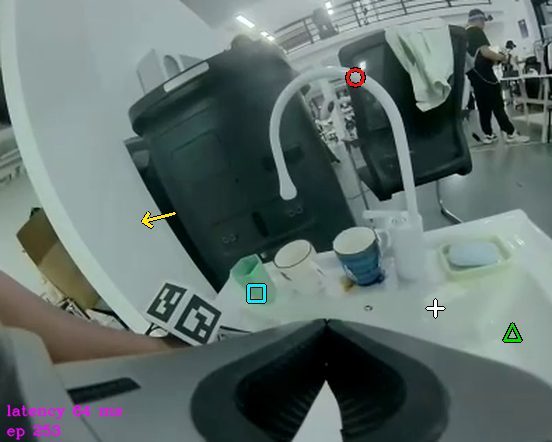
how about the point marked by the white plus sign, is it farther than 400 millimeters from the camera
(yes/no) no
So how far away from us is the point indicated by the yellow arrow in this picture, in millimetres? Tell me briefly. Maybe 592 millimeters.
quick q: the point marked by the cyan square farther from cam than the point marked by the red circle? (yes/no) yes
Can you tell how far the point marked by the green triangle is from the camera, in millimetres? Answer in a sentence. The depth is 133 millimeters.
